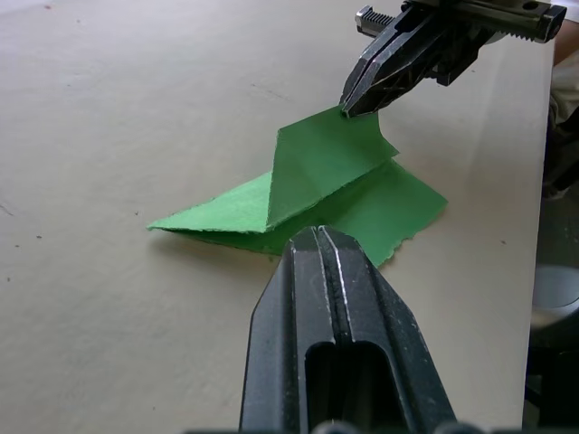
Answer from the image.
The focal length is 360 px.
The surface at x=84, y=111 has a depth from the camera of 7.2 inches.
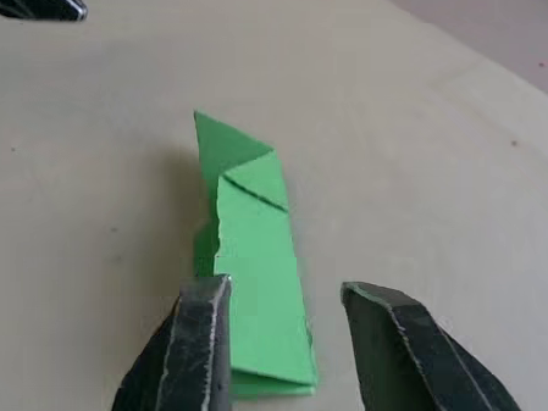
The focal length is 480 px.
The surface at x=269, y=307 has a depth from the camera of 6.8 inches.
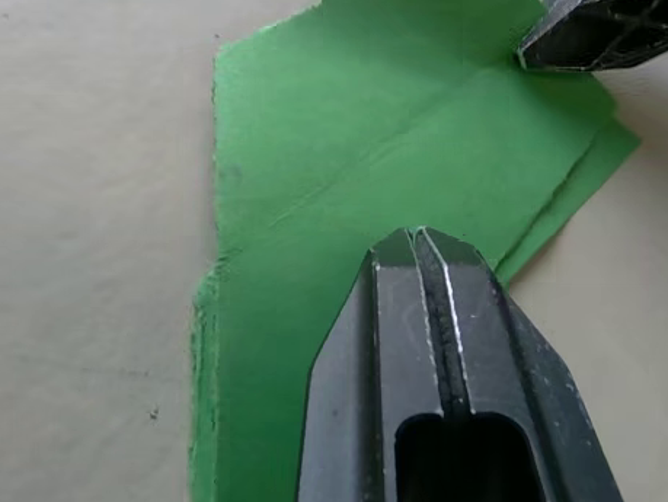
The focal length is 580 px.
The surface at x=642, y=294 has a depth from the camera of 4.6 inches.
